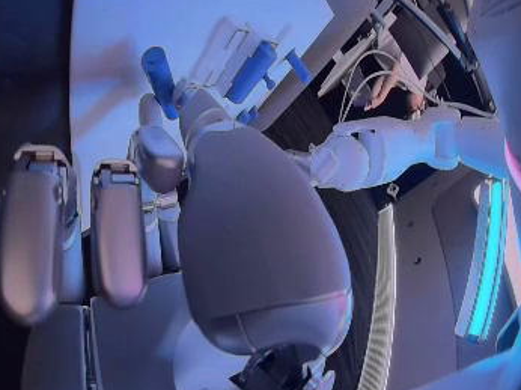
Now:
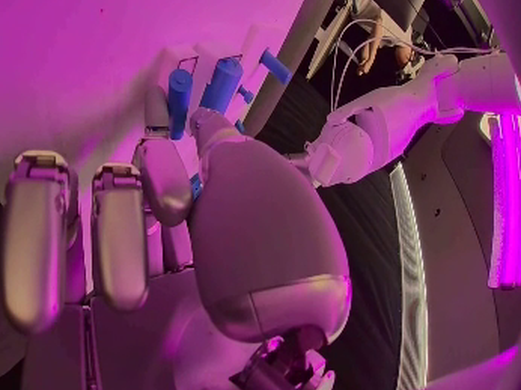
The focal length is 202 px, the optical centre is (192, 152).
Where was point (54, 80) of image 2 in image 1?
[152, 4]
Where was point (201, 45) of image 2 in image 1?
[250, 24]
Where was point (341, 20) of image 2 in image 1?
[360, 49]
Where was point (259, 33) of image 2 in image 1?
[290, 34]
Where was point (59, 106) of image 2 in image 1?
[146, 26]
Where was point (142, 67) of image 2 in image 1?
[207, 24]
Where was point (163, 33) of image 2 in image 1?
[228, 4]
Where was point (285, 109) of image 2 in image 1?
[291, 117]
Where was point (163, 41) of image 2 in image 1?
[226, 10]
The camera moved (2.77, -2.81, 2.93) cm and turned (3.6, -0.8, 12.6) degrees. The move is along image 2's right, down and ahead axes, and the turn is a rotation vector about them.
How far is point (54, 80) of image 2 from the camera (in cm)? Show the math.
Match in image 1: (152, 4)
Lens distortion: too large to triangulate
Depth ≈ 7.7 cm
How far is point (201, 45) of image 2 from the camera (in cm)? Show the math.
Match in image 1: (250, 24)
Lens distortion: too large to triangulate
Depth ≈ 14.3 cm
